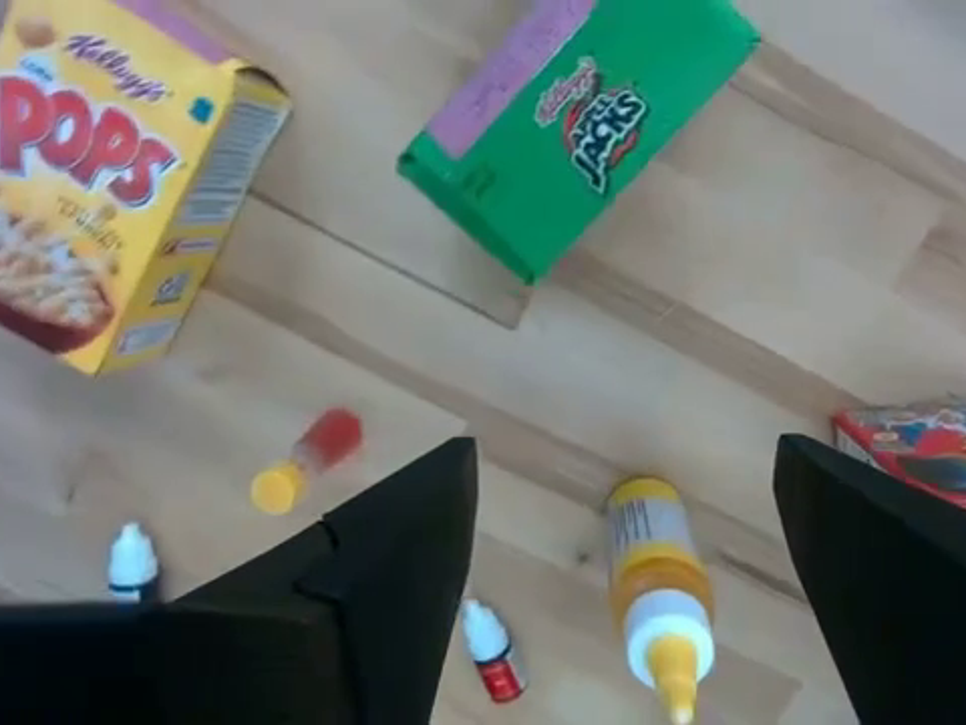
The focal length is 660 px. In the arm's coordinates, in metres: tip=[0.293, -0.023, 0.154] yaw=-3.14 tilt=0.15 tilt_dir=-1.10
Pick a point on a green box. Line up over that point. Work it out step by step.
Green box: at (574, 123)
Going straight down, the gripper lands at: (633, 315)
Offset right in the picture ~ -0.015 m
Offset up in the picture ~ 0.060 m
Picture right, in the arm's axes = (cos(yaw), sin(yaw)) = (cos(-3.14), sin(-3.14)) = (-1.000, -0.002)
Picture up, in the arm's axes = (-sin(yaw), cos(yaw)) = (0.002, -1.000)
Move = offset right * picture right + offset up * picture up = -0.015 * (-1.000, -0.002) + 0.060 * (0.002, -1.000) = (0.015, -0.060) m
Goal = tip + move = (0.293, -0.023) + (0.015, -0.060) = (0.308, -0.083) m
Length of the move = sqrt(0.015**2 + (-0.060)**2) = 0.062 m
Lined up to begin with (within 0.02 m)? 0.062 >= 0.02, so no
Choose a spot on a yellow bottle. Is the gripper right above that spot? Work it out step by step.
Yellow bottle: at (659, 593)
Going straight down, the gripper lands at: (633, 315)
Offset right in the picture ~ 0.010 m
Offset up in the picture ~ -0.075 m
Picture right, in the arm's axes = (cos(yaw), sin(yaw)) = (cos(-3.14), sin(-3.14)) = (-1.000, -0.002)
Picture up, in the arm's axes = (-sin(yaw), cos(yaw)) = (0.002, -1.000)
Move = offset right * picture right + offset up * picture up = 0.010 * (-1.000, -0.002) + (-0.075) * (0.002, -1.000) = (-0.010, 0.075) m
Goal = tip + move = (0.293, -0.023) + (-0.010, 0.075) = (0.283, 0.052) m
Length of the move = sqrt((-0.010)**2 + 0.075**2) = 0.076 m
Lined up (within 0.02 m)? 0.076 >= 0.02, so no
